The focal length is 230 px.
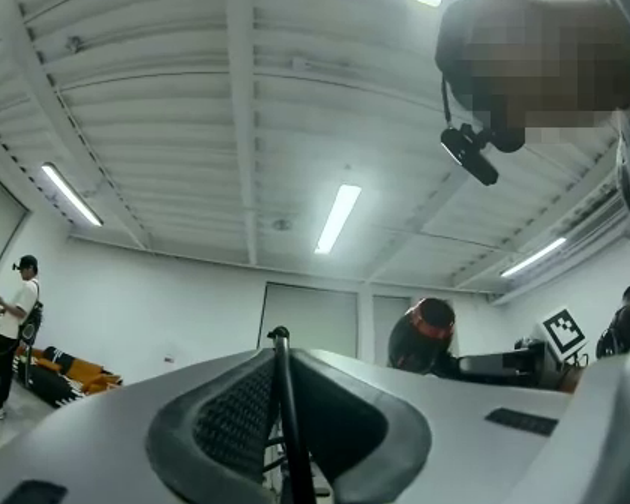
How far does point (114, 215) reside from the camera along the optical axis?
7.591 feet

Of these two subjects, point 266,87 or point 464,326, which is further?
point 464,326

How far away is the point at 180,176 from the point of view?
2.07 m

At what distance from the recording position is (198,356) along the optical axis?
2833 mm

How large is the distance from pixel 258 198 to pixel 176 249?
194.2 cm

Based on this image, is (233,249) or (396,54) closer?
(396,54)

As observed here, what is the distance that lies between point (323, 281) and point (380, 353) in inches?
59.66

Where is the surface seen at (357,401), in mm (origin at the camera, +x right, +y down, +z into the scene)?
(17, 55, 76)

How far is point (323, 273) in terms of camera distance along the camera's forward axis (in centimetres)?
369.1

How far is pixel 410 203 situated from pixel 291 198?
4.276 ft

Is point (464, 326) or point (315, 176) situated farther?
point (464, 326)

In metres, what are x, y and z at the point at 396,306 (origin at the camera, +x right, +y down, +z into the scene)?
(1.471, 0.981, 3.997)

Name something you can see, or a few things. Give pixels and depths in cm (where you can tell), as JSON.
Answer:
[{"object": "hair dryer", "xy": [422, 336], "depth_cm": 28.5}, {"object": "thin cord", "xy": [290, 422]}]

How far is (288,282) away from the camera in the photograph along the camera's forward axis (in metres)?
3.74

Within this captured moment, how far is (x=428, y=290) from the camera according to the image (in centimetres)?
420.5

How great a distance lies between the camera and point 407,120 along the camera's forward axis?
61.08 inches

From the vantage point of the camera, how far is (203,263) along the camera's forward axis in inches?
136.76

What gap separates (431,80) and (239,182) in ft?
6.24
